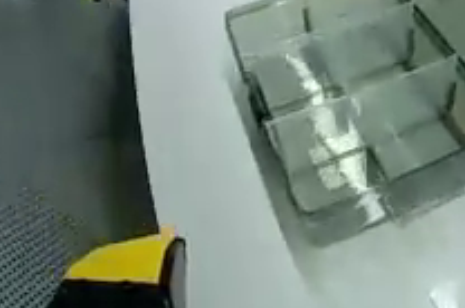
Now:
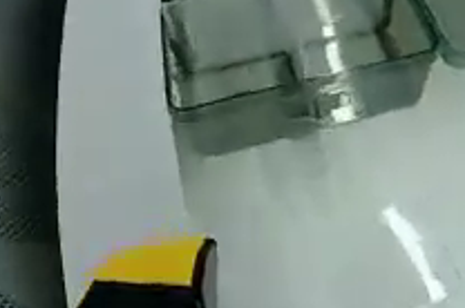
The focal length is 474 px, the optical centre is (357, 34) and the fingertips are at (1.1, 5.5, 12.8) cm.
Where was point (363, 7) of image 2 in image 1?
[427, 99]
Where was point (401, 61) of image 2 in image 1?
out of view
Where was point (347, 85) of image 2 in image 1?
[434, 175]
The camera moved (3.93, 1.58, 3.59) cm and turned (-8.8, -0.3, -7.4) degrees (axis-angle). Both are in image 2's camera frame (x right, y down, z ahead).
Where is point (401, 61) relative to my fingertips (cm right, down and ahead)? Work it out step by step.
Match in image 1: out of view, so can't triangulate
Depth by eye ≈ 19.2 cm
Right of the camera = (x - centre x) * depth / focal length = (401 - 357) * 19.2 / 474 = 1.8 cm
Down from the camera = (y - centre y) * depth / focal length = (61 - 34) * 19.2 / 474 = 1.1 cm
From the fingertips = (right, down, depth) - fingertips = (1.8, 1.1, 19.2) - (1.1, 5.5, 12.8) = (0.7, -4.4, 6.4) cm
If I closed now, would that point be between the fingertips? no
